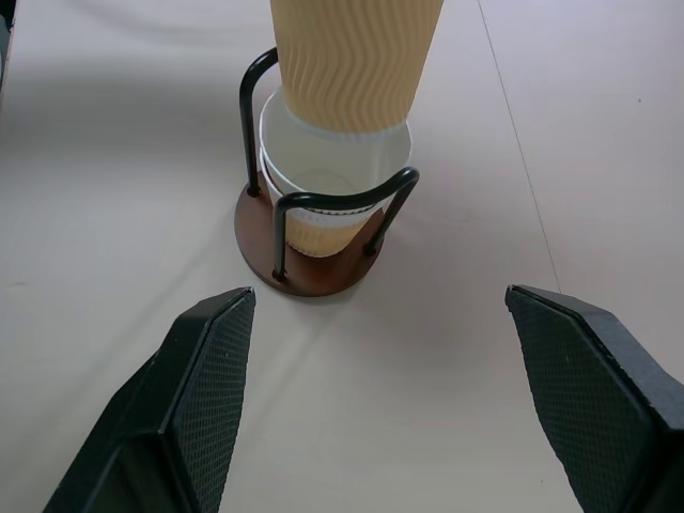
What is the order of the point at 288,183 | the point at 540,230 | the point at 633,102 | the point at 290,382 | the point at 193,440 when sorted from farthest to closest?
the point at 633,102, the point at 540,230, the point at 290,382, the point at 288,183, the point at 193,440

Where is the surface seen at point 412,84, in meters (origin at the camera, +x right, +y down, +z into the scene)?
(0.029, -0.064, 0.159)

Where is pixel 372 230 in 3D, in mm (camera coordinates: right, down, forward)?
(25, -18, 300)

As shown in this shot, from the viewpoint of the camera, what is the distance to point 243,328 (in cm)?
9.3

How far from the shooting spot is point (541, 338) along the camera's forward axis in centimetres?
8.8

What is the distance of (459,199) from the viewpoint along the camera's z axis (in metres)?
0.334

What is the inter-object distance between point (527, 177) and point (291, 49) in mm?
271

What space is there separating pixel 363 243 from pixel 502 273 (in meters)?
0.110

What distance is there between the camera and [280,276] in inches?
10.59

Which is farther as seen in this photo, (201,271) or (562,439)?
(201,271)

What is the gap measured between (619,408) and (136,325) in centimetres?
26.5

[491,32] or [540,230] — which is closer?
[540,230]

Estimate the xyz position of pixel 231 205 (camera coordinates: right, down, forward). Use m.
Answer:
(-0.075, -0.035, 0.302)

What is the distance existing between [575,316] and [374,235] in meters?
0.189

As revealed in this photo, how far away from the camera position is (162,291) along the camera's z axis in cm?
27.5

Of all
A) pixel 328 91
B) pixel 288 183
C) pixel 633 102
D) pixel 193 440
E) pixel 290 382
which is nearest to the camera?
pixel 193 440

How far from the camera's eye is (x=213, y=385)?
0.237 ft

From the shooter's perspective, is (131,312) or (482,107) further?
(482,107)

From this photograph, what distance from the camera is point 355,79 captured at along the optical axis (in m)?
0.146

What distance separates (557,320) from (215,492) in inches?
2.75

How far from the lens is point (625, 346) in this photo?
0.069 m

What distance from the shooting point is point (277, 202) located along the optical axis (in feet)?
0.608

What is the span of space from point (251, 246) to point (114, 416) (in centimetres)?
22.9
